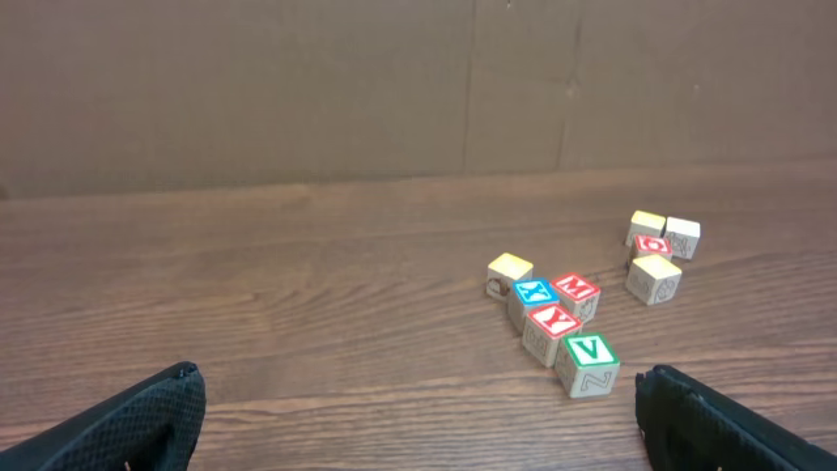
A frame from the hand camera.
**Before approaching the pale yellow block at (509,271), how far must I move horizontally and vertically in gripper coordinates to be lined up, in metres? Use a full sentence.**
The alignment correction needed for the pale yellow block at (509,271) in the tool frame is 0.077 m right and 0.115 m down.

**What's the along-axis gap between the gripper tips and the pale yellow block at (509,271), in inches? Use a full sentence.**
The gripper's remaining advance to be level with the pale yellow block at (509,271) is 9.6 in.

